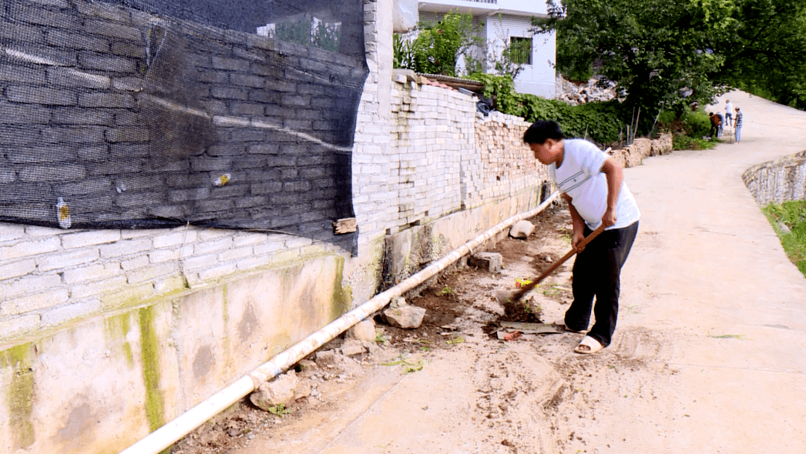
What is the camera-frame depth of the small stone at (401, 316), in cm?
452.0
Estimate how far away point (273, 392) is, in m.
3.234
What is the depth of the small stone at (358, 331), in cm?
421.1
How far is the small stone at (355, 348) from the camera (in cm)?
402.3
